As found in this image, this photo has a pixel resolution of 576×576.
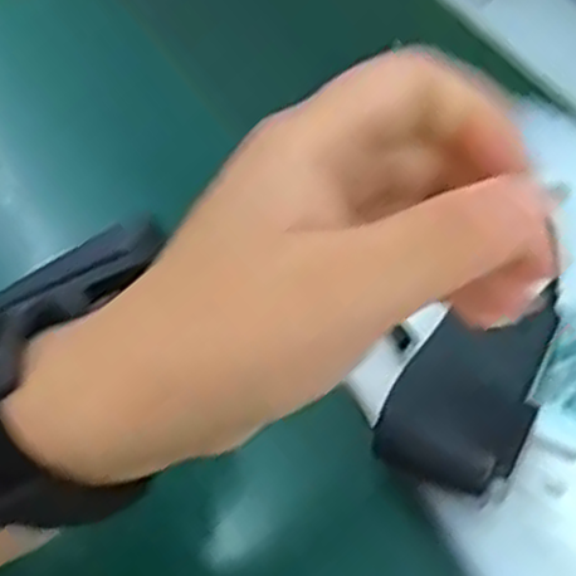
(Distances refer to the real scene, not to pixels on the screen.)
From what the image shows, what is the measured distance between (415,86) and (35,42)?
1.141 feet

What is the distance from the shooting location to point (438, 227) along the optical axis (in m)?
0.201

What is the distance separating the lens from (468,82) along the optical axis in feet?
0.712

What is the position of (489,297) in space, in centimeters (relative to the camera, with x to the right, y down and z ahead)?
(5.0, 0.2, 23.6)

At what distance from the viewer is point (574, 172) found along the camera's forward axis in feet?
1.271

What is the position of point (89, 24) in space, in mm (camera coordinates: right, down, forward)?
(-113, -150, 517)

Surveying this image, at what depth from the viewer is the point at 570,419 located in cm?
33.8

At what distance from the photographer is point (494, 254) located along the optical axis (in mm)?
206

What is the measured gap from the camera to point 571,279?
36.7 centimetres

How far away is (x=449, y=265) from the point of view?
0.203m

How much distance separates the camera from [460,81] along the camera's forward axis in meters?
0.216

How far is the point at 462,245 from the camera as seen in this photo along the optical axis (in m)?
0.203

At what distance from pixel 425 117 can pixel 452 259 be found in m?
0.037

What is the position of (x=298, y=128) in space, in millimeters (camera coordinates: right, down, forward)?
(2, -36, 210)
